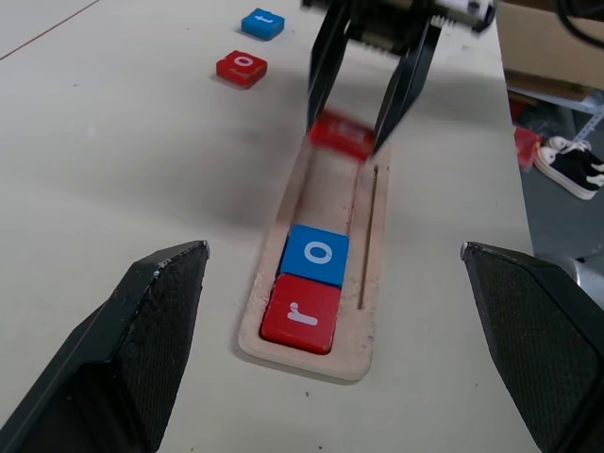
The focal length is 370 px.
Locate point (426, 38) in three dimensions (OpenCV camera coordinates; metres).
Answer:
(0.060, -0.092, 0.178)

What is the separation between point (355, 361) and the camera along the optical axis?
151 mm

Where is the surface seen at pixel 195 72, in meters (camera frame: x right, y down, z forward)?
(-0.083, -0.122, 0.289)

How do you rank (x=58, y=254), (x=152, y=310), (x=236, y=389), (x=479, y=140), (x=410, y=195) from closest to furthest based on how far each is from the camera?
(x=152, y=310)
(x=236, y=389)
(x=58, y=254)
(x=410, y=195)
(x=479, y=140)

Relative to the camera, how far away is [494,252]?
8.6 centimetres

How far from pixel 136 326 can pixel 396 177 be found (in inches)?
7.74

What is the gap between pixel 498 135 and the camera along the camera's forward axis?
0.934ft

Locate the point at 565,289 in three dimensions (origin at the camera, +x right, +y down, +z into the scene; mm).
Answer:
(50, 12, 69)

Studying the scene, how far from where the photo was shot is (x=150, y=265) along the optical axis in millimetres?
76

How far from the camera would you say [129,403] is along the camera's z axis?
61 mm

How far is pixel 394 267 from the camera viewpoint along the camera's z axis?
18.8cm

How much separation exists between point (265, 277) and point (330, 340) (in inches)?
1.60

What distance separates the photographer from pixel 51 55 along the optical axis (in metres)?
0.278

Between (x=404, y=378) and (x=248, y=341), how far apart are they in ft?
0.217

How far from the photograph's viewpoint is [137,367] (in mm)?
63

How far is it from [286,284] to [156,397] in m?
0.098

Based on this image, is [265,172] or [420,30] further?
[265,172]

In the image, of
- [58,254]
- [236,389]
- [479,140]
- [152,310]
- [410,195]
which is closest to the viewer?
[152,310]

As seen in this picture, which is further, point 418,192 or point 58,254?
point 418,192

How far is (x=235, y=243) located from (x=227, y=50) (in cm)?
20.7

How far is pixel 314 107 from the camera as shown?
178 mm

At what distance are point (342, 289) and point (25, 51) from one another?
29.9cm

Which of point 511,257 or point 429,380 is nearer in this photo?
point 511,257
